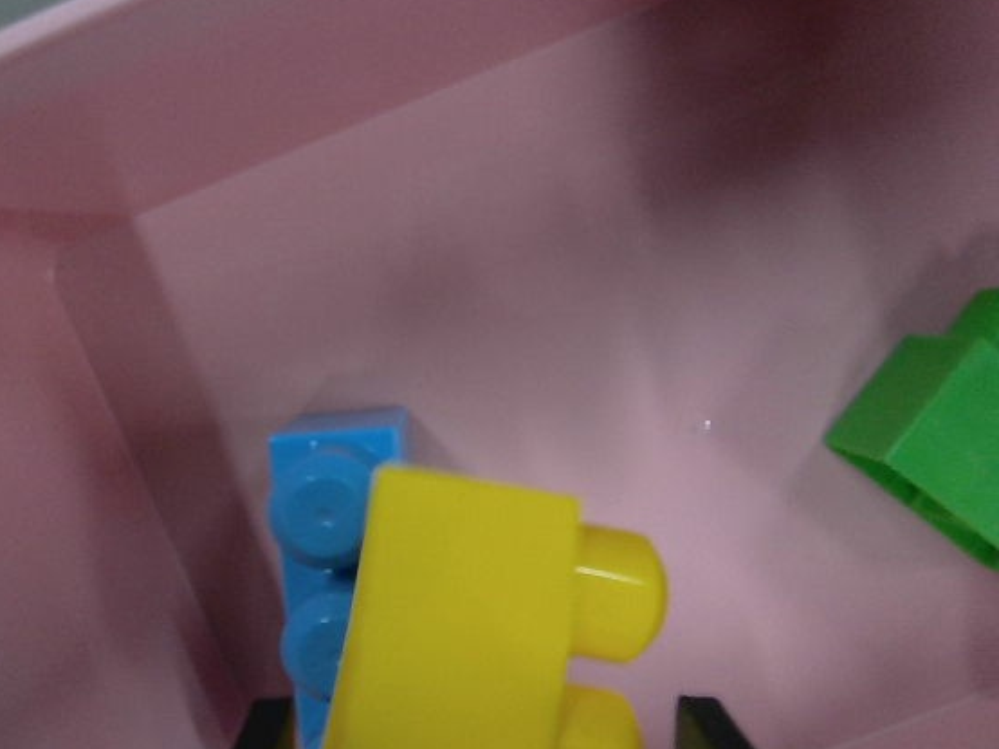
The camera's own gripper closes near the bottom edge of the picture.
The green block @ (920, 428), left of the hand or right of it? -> Right
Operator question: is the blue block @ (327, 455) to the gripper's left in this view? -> Yep
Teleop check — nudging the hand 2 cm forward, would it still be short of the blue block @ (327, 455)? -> Yep
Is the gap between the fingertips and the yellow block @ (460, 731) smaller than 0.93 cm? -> Nope
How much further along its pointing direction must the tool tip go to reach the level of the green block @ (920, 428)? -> 0.054 m
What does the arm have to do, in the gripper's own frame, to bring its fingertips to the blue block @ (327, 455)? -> 0.035 m to the left, 0.047 m up, 0.032 m forward
